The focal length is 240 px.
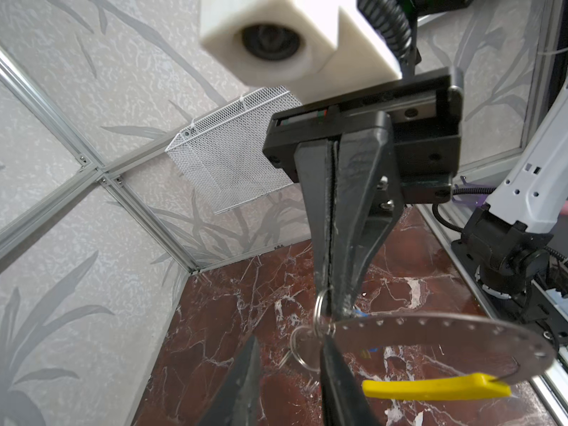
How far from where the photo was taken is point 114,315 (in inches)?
22.98

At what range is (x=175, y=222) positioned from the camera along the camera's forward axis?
2.480ft

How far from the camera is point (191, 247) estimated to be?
817mm

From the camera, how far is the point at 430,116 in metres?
0.11

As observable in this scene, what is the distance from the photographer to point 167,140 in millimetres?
577

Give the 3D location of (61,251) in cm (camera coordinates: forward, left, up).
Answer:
(52.3, 47.5, -7.7)

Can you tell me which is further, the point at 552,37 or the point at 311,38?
the point at 552,37

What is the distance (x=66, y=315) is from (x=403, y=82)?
68.0 cm

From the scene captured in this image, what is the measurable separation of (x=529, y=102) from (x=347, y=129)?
2.289 feet

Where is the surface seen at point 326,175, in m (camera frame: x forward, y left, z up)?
(0.116, -0.021, 0.017)

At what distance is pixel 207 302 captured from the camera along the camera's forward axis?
2.189 ft

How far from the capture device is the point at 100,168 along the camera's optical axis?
0.62m

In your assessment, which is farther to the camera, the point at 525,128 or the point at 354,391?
the point at 525,128

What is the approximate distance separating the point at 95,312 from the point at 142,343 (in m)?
0.14

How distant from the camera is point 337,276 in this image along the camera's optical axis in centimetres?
10.6

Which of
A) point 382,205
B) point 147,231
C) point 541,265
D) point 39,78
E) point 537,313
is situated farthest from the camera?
point 147,231

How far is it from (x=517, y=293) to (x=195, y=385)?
24.00 inches
